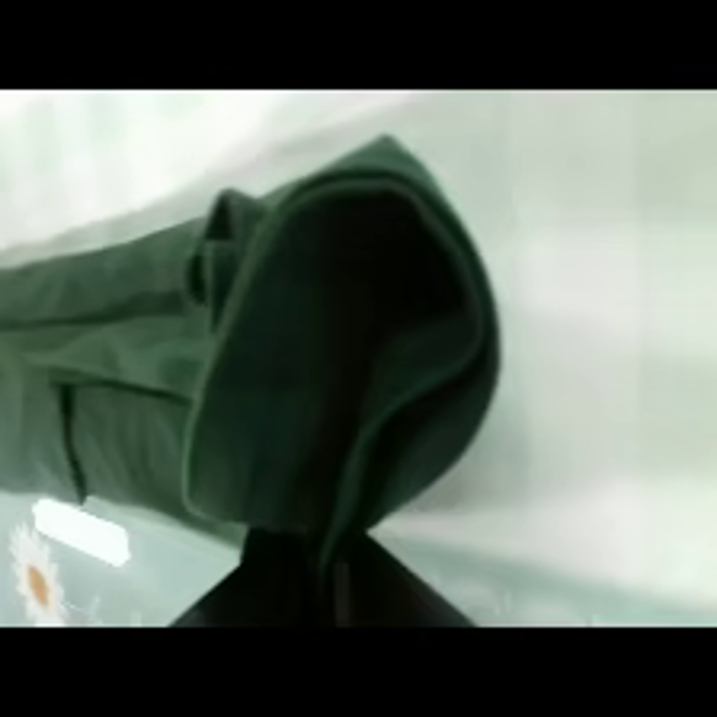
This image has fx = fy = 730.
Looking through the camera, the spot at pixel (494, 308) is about 265 mm away.
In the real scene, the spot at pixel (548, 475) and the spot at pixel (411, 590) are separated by 135 mm, point to point.
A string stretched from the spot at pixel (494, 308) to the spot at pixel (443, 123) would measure 68 mm.
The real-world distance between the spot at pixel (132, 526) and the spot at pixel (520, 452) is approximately 321 mm.
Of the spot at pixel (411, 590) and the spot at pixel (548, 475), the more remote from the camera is the spot at pixel (548, 475).
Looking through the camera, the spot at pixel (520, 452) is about 272 mm away.
